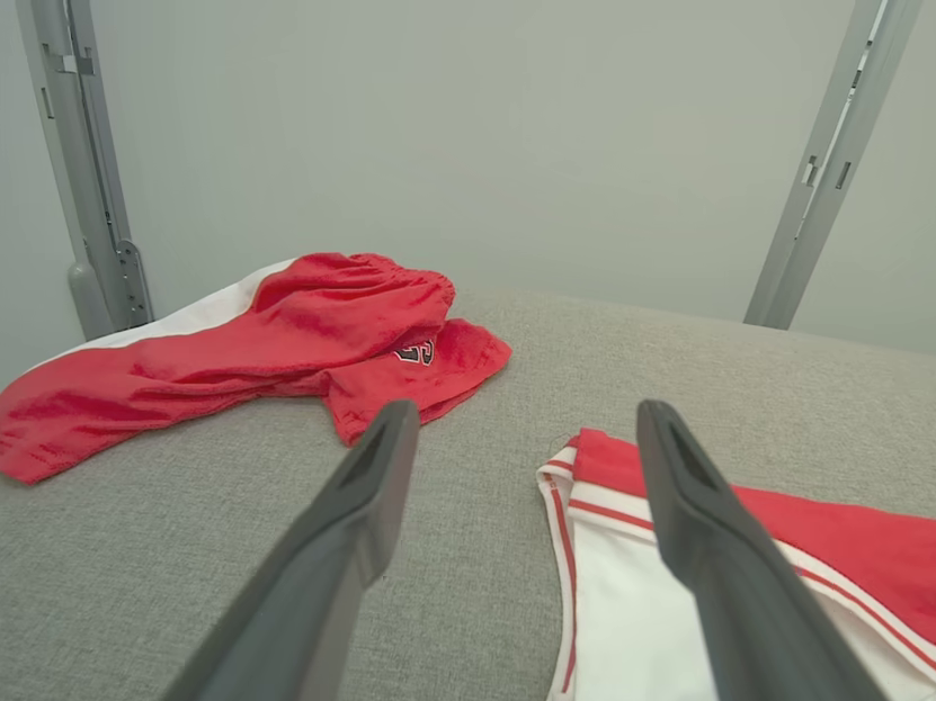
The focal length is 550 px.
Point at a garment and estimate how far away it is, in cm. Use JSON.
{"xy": [331, 327], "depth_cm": 34.0}
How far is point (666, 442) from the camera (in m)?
0.09
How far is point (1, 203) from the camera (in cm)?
59.4
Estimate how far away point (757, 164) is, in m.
0.73
